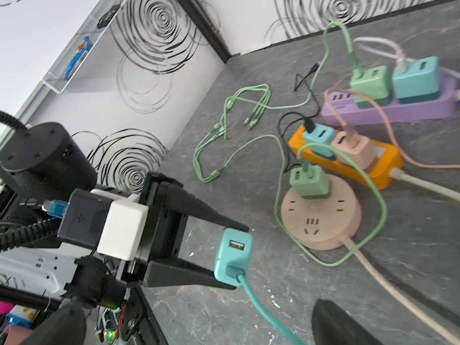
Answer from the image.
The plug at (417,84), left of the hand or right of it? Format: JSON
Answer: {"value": "right"}
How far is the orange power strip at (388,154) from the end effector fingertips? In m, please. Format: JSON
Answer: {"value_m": 0.334}
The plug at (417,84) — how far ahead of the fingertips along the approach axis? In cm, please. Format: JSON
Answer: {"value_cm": 24.7}
